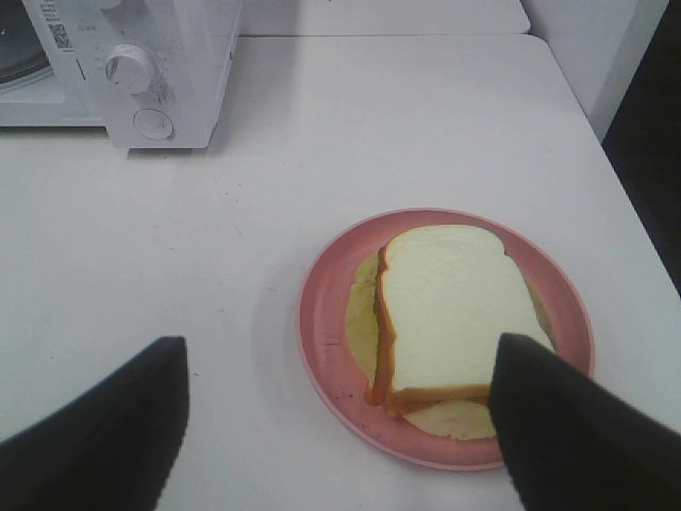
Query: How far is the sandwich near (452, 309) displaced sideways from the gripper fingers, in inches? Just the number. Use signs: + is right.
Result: 3.2
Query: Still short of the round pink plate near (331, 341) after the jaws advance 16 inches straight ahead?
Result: No
